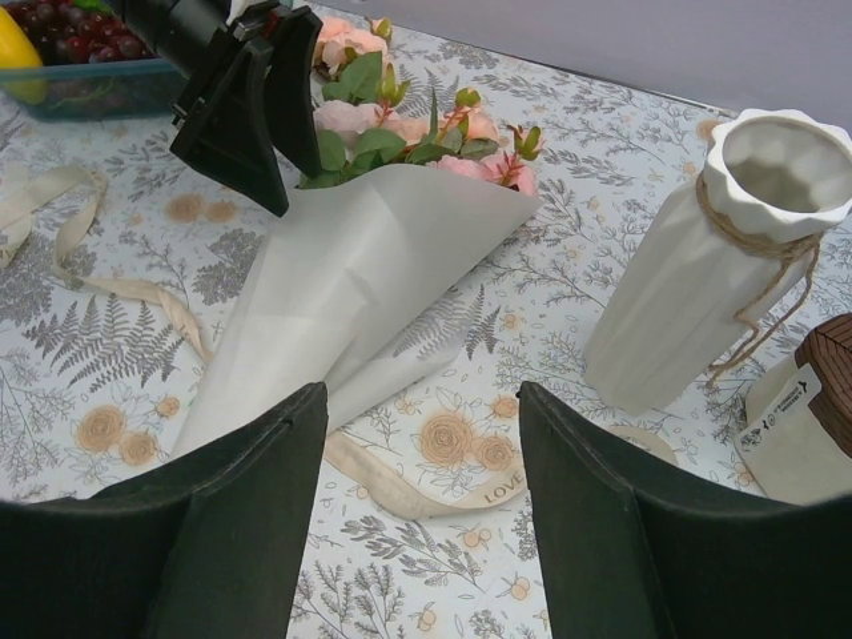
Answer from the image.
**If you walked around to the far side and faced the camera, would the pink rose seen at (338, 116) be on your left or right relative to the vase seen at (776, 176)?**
Right.

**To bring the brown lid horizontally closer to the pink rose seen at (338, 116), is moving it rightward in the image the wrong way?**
Yes.

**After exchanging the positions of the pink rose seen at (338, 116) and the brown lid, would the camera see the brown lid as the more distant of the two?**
Yes.

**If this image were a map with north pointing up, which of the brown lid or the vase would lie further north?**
The vase.

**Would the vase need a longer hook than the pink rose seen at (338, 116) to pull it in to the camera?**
No.

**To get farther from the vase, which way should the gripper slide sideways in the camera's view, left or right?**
Left.

